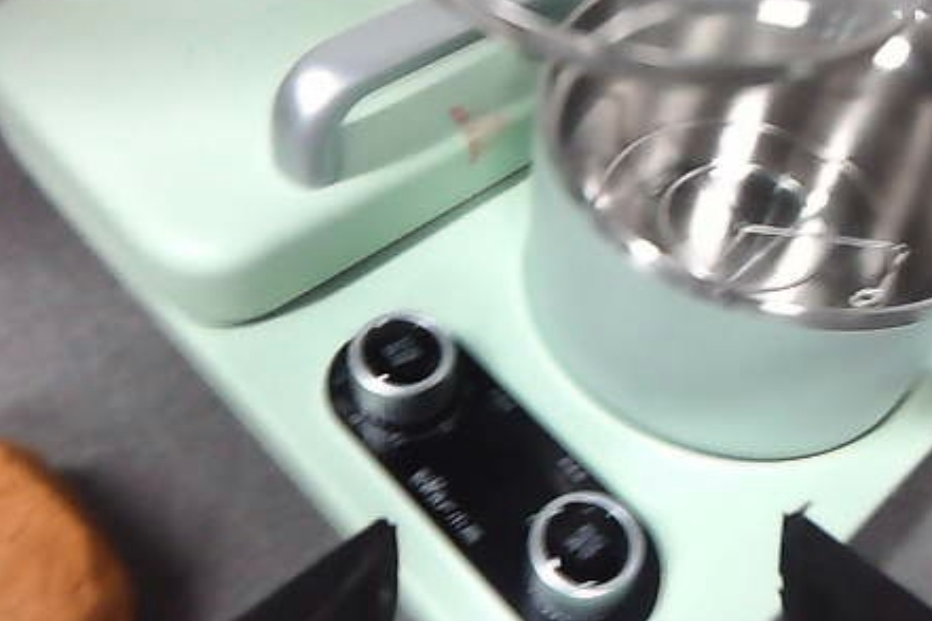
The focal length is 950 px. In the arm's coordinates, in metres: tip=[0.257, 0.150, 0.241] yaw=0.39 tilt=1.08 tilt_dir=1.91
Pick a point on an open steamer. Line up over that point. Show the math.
Open steamer: at (783, 239)
Where the gripper would land: below the picture
Offset right in the picture: about 0.085 m
Offset up in the picture: about 0.196 m
Picture right, in the arm's axes = (cos(yaw), sin(yaw)) = (cos(0.39), sin(0.39)) = (0.925, 0.380)
Picture up, in the arm's axes = (-sin(yaw), cos(yaw)) = (-0.380, 0.925)
Move = offset right * picture right + offset up * picture up = 0.085 * (0.925, 0.380) + 0.196 * (-0.380, 0.925) = (0.004, 0.214) m
New position = tip + move = (0.257, 0.150) + (0.004, 0.214) = (0.261, 0.364) m
Distance to move = sqrt(0.004^2 + 0.214^2) = 0.214 m
Lined up already (within 0.02 m)? 0.214 >= 0.02, so no
